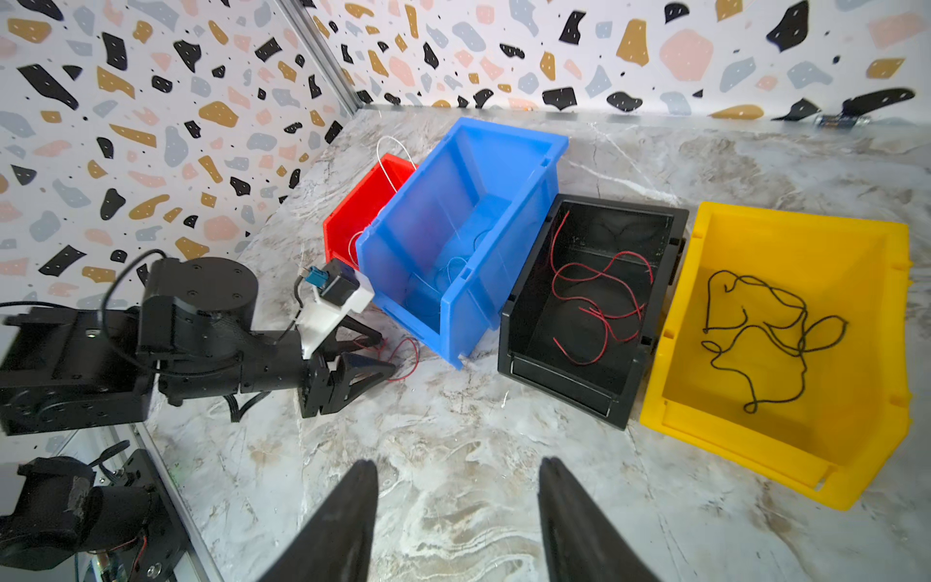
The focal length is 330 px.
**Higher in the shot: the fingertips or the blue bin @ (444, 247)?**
the blue bin @ (444, 247)

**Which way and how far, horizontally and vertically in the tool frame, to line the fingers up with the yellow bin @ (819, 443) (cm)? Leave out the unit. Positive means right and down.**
(25.8, 10.9)

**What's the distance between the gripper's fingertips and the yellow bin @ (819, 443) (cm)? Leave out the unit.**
29.9

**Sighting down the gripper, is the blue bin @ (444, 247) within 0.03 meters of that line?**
no

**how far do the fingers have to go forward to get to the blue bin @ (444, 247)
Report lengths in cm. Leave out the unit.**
37.3

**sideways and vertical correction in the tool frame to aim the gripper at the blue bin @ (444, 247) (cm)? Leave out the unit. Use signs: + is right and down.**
(-2.4, 6.9)

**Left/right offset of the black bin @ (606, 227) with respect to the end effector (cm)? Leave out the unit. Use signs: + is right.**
15.1

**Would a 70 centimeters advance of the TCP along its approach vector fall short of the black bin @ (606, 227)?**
no

